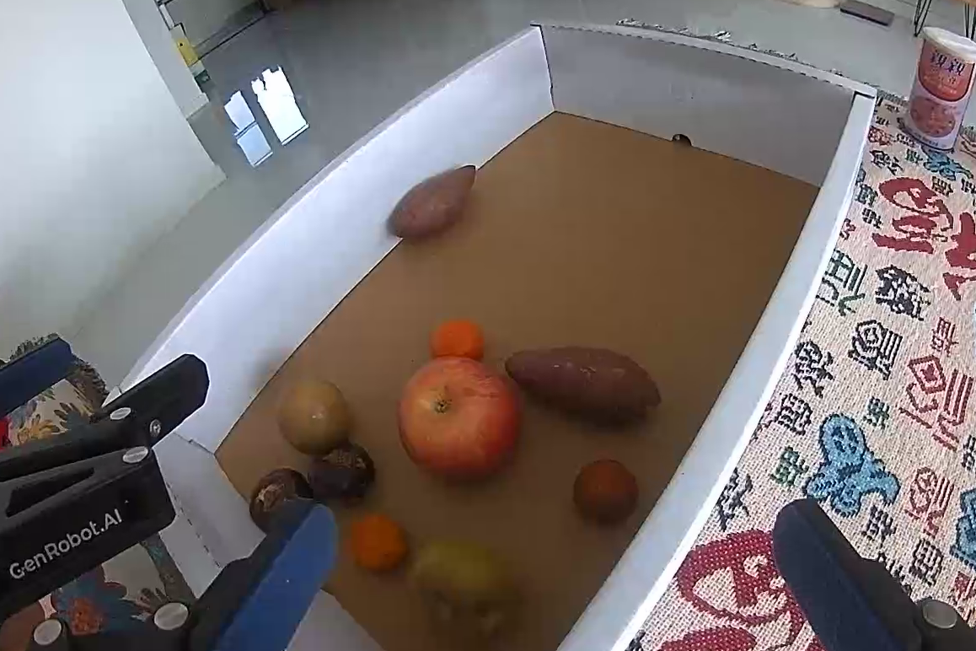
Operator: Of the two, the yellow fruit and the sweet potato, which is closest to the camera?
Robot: I'd say the yellow fruit.
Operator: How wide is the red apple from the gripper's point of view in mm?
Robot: Around 63 mm, I'd say.
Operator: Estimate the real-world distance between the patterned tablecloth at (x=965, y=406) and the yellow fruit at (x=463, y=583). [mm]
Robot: Roughly 313 mm.
